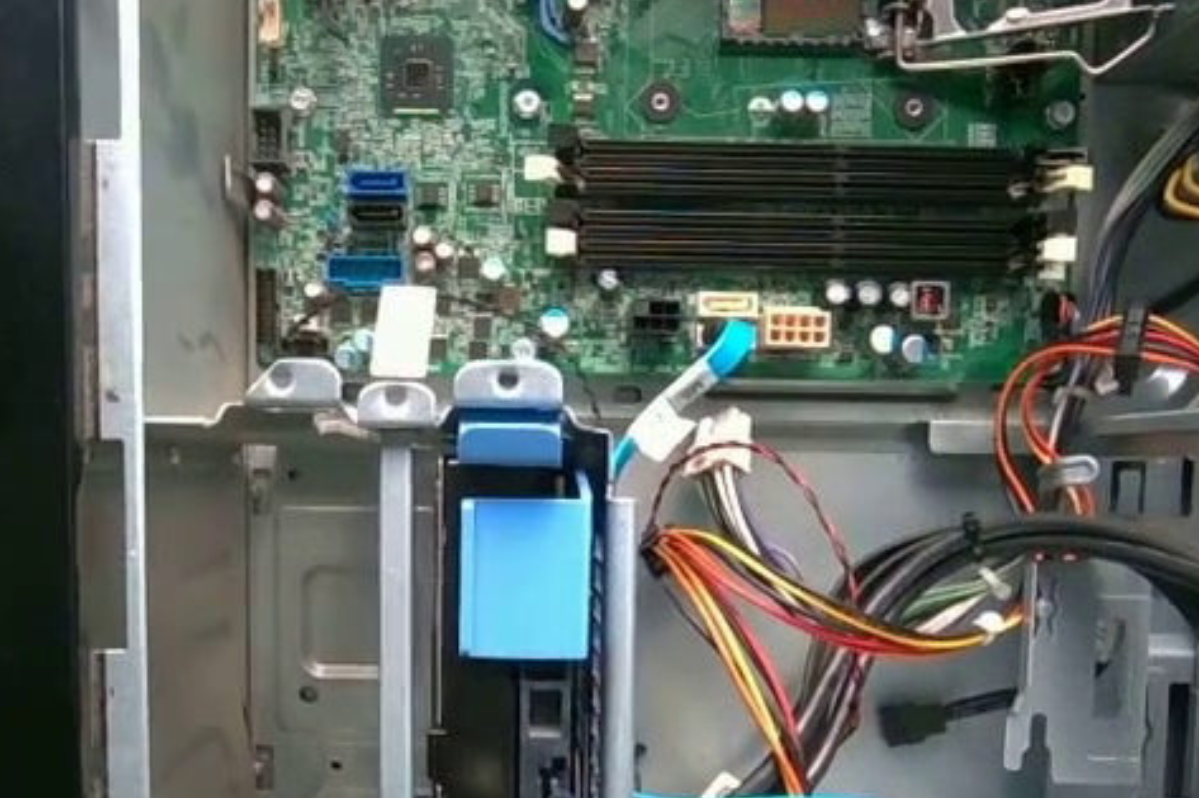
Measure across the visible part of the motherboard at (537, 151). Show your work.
Physical size ~ 23.6 cm
Edges: (252, 151), (1065, 151)
Apparent size = 1065 - 252 = 813 px
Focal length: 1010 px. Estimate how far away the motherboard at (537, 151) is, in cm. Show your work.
Distance from the camera = focal length * physical size / apparent size = 1010 * 23.6 / 813 = 29.3 cm
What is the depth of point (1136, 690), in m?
0.265
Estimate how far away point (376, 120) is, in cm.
29.6
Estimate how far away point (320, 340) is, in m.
0.294
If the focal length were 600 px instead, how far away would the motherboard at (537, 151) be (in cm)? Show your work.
Distance from the camera = focal length * physical size / apparent size = 600 * 23.6 / 813 = 17.4 cm
